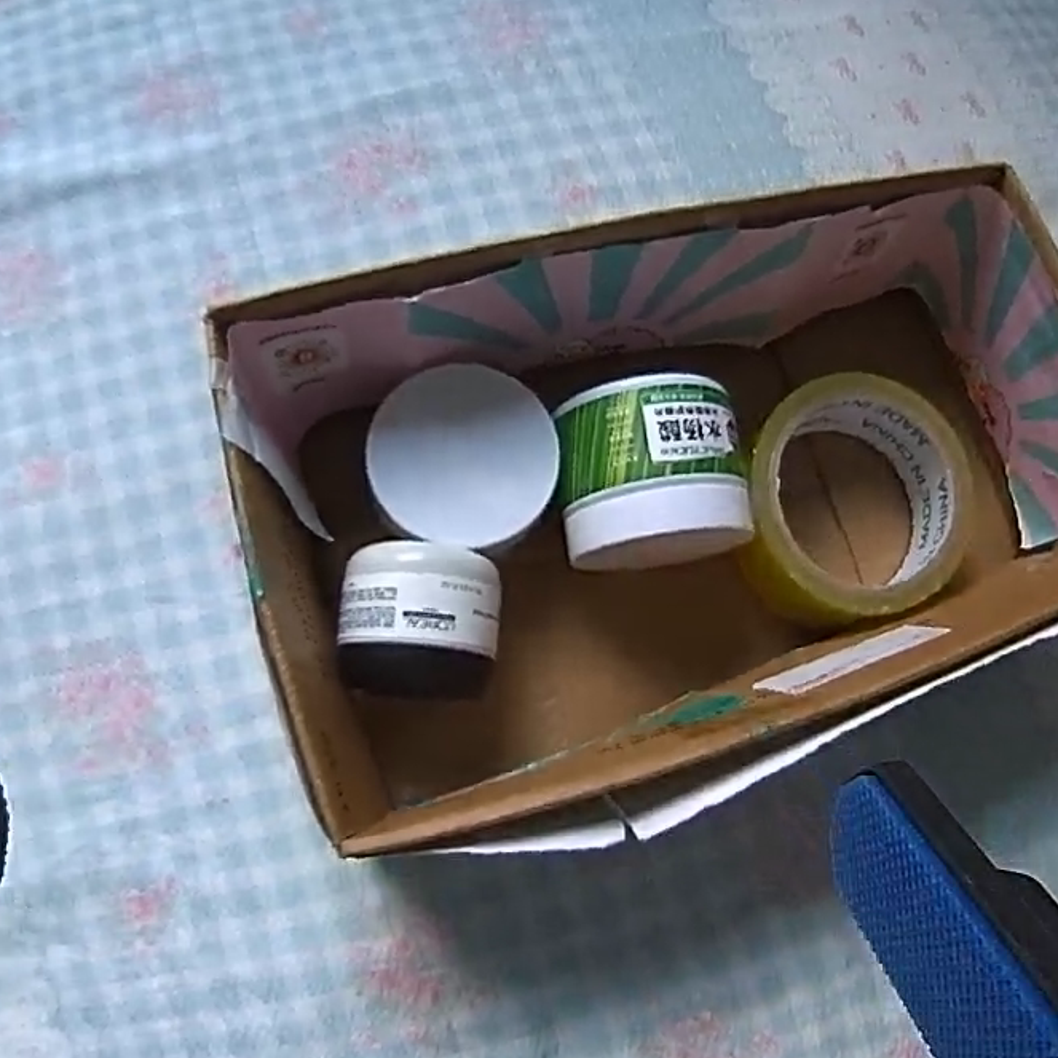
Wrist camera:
The white lid at (463, 441) sits 348 millimetres from the camera.
The white lid at (463, 441) has a width of 68 millimetres.
